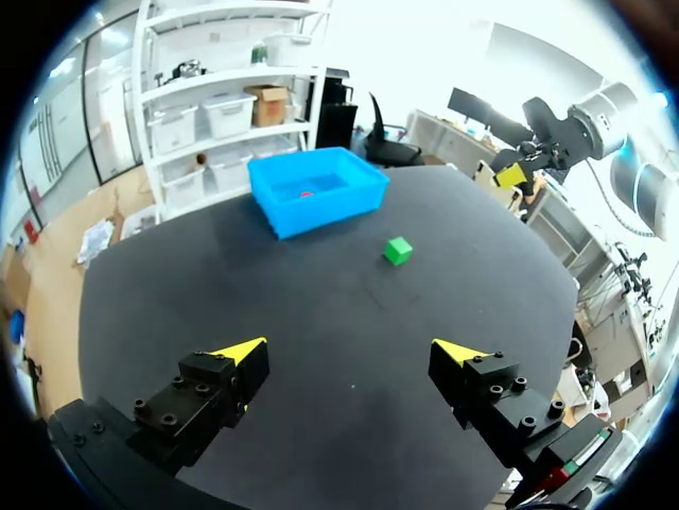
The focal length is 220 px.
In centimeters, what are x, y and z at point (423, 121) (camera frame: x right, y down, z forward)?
(94.6, -175.3, 233.5)

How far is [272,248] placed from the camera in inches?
13.25

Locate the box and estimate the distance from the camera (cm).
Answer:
(319,216), 36.8 cm

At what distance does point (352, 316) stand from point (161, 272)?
0.30 metres

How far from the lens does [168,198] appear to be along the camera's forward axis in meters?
1.07

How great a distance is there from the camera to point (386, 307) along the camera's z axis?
0.996 feet

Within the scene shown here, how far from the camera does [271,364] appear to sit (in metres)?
0.22

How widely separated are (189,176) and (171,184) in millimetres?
134

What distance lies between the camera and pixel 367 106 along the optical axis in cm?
189.7

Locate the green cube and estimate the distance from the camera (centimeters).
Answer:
[398, 252], 34.1 centimeters

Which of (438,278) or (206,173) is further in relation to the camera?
(206,173)

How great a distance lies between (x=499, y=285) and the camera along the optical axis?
14.88 inches

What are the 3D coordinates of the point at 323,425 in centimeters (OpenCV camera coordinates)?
(-2.8, 17.5, 18.9)

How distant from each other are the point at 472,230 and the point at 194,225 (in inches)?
23.85

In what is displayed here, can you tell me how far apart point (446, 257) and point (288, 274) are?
0.29 metres

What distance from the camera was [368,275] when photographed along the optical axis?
0.34 metres

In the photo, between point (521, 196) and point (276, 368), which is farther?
point (521, 196)

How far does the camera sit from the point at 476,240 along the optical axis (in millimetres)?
462

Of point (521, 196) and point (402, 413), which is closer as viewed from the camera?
point (402, 413)
